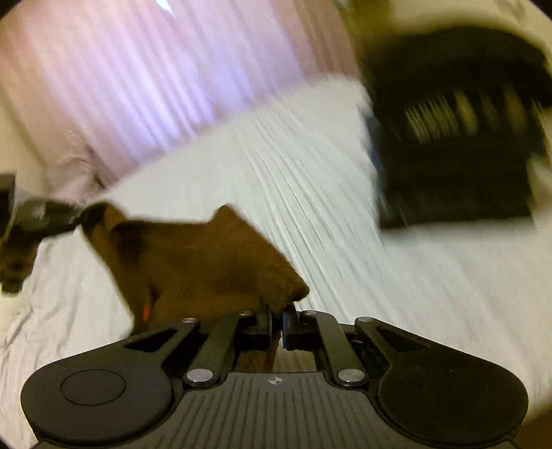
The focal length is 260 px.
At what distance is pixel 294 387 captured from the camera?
0.06 meters

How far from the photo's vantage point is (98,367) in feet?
0.17

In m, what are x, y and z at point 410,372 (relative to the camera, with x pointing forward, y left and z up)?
(0.056, -0.035, -0.035)

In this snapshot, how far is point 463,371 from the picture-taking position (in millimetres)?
51

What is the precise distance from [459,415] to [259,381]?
5.0 cm

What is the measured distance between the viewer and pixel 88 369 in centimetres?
5.0

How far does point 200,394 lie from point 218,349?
0.02m

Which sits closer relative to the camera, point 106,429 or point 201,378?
point 106,429

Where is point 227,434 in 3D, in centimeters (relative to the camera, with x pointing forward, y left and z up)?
(4.0, 1.1, -3.9)

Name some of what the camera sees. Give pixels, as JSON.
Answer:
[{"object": "cardigan", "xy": [206, 262]}]

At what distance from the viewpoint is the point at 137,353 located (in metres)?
0.06

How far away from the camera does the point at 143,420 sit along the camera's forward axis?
3.9cm

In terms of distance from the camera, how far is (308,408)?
0.05m

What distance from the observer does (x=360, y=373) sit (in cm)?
5.9

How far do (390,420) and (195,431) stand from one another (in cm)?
4.2
